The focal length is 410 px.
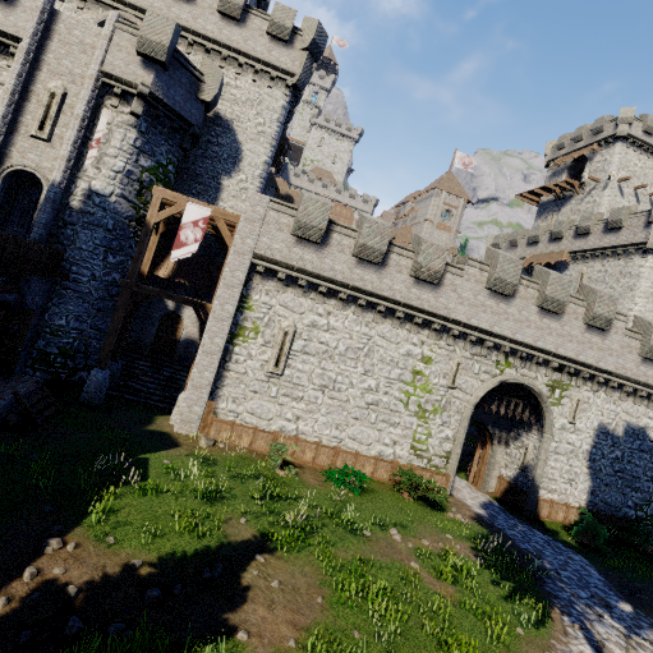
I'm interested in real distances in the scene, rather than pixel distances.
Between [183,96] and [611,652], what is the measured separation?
26.1m

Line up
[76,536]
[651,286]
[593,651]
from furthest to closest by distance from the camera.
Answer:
[651,286], [593,651], [76,536]

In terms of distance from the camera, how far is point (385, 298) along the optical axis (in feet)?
63.5

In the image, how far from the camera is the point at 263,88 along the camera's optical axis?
76.7 ft

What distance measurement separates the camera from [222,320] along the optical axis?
17.3m

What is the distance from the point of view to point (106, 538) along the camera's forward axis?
9044 mm

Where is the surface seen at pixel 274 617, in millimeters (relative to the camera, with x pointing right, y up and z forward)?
(-1132, -6025, 8928)

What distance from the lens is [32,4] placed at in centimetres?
1602

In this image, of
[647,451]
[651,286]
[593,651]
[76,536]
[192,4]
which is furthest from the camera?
[651,286]

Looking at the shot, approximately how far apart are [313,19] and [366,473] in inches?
993

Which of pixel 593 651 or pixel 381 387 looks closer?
pixel 593 651

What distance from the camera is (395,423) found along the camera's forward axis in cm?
2046

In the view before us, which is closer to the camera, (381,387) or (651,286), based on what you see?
(381,387)

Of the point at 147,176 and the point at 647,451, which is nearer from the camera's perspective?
the point at 147,176

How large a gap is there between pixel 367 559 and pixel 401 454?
27.4 ft

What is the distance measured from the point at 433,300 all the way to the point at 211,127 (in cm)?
1599

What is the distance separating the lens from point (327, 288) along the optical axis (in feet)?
61.8

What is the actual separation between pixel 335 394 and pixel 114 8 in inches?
953

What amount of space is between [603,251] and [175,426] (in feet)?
126

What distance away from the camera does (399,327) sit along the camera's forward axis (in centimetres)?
2019

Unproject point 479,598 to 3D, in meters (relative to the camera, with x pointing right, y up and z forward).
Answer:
(4.31, -7.72, 12.70)

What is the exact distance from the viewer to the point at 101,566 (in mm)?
8287

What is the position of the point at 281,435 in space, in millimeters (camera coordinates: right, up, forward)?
(-2083, -4835, 18736)
